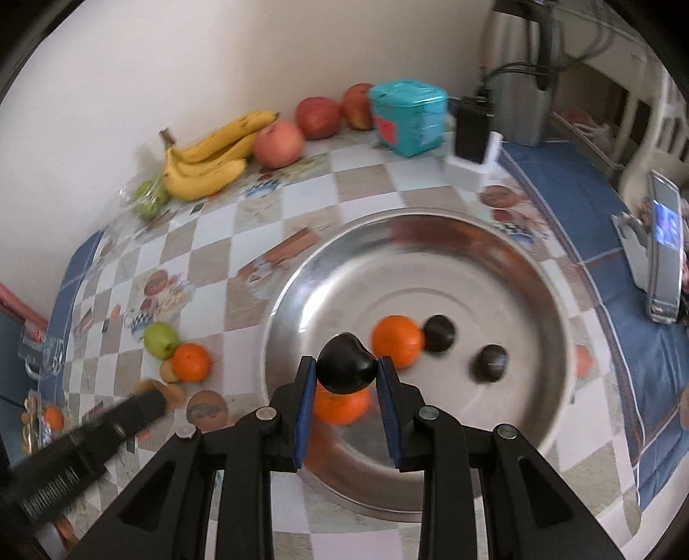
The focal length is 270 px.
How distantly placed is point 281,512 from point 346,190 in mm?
323

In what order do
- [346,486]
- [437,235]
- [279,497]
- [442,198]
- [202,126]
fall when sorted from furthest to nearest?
1. [202,126]
2. [442,198]
3. [437,235]
4. [279,497]
5. [346,486]

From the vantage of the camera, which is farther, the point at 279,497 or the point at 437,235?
the point at 437,235

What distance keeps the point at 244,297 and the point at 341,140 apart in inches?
10.76

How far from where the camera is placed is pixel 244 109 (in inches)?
14.17

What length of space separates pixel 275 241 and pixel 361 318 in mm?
130

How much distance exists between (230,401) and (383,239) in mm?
194

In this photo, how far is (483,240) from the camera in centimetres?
19.5

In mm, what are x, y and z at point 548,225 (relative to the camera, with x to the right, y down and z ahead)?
(220, -76, 213)

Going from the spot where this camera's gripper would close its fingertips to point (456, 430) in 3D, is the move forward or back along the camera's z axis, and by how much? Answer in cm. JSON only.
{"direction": "back", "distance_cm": 6.2}

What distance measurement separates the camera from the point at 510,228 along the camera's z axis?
0.221 m

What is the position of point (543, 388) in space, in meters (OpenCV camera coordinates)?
(0.144, 0.066, 0.141)

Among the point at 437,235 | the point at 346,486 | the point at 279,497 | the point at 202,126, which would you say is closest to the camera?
the point at 346,486

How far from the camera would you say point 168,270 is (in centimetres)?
29.7

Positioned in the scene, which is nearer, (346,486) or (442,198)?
(346,486)

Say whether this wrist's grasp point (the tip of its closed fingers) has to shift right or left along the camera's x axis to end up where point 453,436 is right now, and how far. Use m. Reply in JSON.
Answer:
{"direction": "right", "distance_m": 0.031}

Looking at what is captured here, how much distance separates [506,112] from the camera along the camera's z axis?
0.262 m

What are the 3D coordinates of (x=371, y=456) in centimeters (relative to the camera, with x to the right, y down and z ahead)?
(2.0, 11.3, 16.1)

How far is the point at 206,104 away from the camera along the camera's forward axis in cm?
33.2

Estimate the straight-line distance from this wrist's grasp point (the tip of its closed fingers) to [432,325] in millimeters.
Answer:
79

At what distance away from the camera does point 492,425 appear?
15.1cm

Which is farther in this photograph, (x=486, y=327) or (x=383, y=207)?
(x=383, y=207)

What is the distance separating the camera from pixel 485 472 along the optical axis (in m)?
0.061

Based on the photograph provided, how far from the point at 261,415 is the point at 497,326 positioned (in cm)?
18.4

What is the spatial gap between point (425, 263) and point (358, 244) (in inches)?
2.39

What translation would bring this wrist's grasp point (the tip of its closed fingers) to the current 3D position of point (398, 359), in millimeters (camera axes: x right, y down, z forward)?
(35, 4, 38)

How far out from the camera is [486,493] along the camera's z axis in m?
0.054
